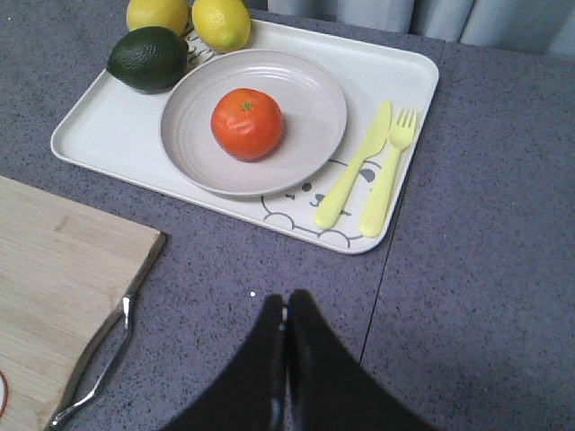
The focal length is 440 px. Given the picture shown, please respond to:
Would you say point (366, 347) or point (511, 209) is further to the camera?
point (511, 209)

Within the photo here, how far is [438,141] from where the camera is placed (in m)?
0.462

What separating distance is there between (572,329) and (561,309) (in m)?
0.017

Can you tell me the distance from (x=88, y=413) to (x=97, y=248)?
0.456ft

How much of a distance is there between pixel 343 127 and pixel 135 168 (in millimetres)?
223

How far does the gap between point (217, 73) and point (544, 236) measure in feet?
1.232

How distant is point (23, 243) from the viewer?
420 millimetres

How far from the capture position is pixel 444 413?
333 millimetres

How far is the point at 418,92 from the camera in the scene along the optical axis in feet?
1.610

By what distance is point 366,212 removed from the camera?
16.36 inches

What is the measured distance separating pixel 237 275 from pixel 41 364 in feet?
0.565

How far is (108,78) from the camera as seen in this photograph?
541mm

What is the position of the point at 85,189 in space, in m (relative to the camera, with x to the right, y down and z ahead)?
(-0.208, -0.017, 0.465)

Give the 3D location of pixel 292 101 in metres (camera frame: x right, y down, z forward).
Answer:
(0.009, -0.117, 0.501)

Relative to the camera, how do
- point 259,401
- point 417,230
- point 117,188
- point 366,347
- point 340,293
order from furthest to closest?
point 117,188 → point 417,230 → point 340,293 → point 366,347 → point 259,401

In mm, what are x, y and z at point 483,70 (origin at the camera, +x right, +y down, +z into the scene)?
(227, -153, 508)

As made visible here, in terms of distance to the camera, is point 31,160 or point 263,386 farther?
point 31,160

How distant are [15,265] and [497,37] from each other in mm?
569

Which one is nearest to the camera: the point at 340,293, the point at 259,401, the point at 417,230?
the point at 259,401

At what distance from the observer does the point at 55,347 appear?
0.368 m

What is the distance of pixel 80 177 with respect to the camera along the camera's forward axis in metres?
0.473

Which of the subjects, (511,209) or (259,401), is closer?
(259,401)

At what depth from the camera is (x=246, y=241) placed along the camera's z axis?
1.379 ft
